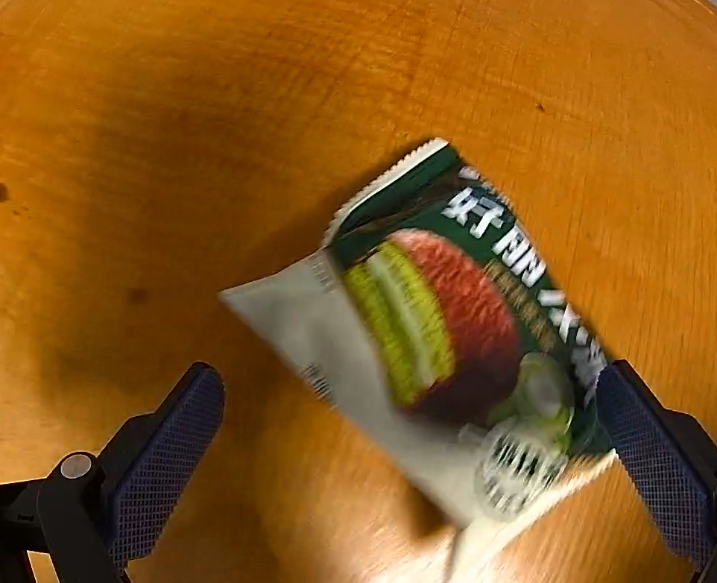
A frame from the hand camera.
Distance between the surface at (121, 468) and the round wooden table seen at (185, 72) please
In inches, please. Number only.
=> 4.5
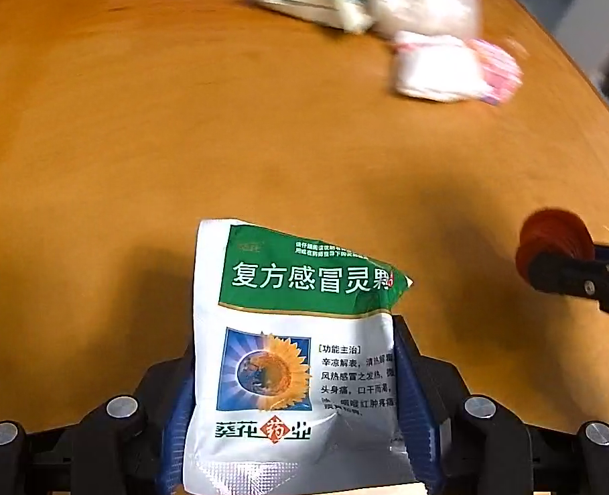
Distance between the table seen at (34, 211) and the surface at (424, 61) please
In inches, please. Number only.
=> 10.3
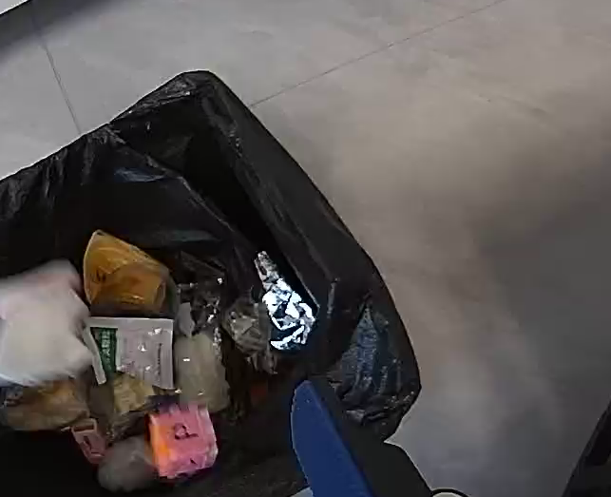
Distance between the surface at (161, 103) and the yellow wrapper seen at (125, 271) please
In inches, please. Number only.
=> 6.1
